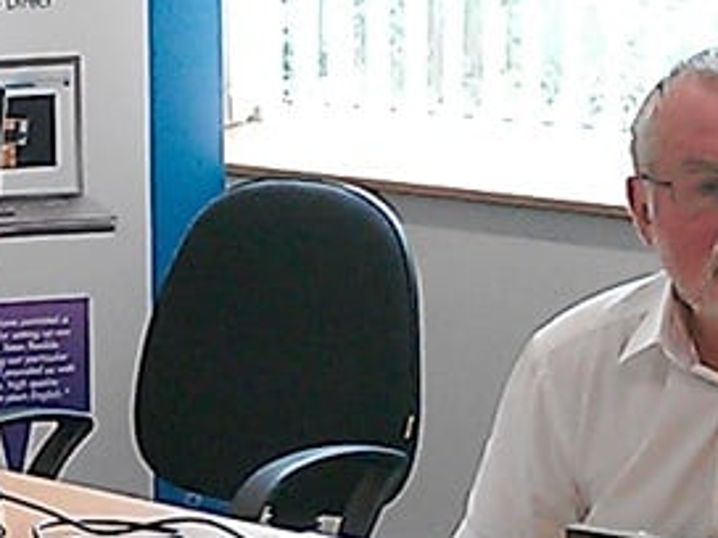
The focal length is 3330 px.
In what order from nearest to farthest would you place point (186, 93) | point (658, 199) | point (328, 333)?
point (658, 199) → point (328, 333) → point (186, 93)

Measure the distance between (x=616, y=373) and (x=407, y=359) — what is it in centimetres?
92

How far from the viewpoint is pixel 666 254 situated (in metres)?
3.27

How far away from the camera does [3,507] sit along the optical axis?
358 cm

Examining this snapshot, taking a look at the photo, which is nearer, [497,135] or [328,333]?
[328,333]

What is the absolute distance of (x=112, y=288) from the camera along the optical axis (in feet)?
17.2

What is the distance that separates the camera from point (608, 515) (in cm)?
334

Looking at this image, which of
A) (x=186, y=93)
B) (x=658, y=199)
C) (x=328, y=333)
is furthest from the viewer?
(x=186, y=93)

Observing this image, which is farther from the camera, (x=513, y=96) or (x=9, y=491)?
(x=513, y=96)

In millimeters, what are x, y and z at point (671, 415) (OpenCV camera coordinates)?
(302, 143, 3302)

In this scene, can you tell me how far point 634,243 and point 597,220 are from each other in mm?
69

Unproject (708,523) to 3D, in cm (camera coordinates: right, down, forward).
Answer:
(34, 25, 329)

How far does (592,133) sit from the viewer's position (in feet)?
17.9

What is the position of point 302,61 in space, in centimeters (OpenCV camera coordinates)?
(-10, -37, 592)

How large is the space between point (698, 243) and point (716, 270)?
3 cm

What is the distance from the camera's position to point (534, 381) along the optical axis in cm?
339

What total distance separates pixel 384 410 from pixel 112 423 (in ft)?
3.81

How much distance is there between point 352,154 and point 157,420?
123 cm

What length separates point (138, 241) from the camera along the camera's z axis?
5.26 meters

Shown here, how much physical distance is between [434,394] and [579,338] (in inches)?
80.4

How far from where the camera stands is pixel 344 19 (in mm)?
5819

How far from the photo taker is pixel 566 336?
134 inches
